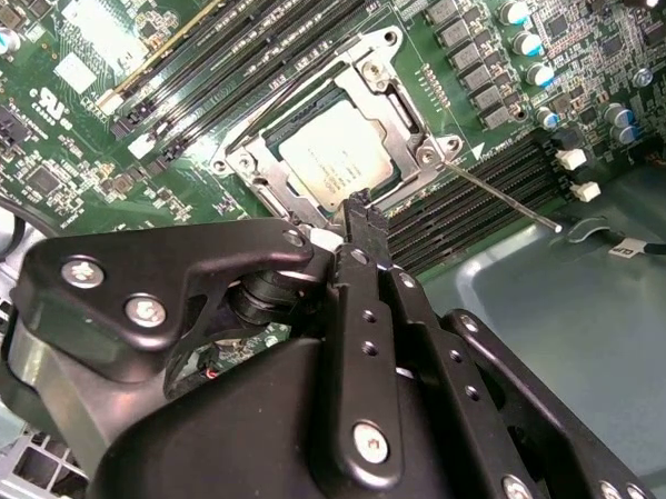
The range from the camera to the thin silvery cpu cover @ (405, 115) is 192 mm.
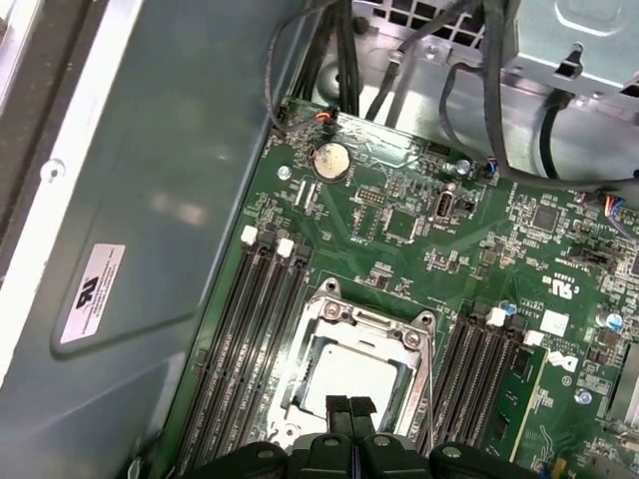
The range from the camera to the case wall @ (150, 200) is 130 mm.
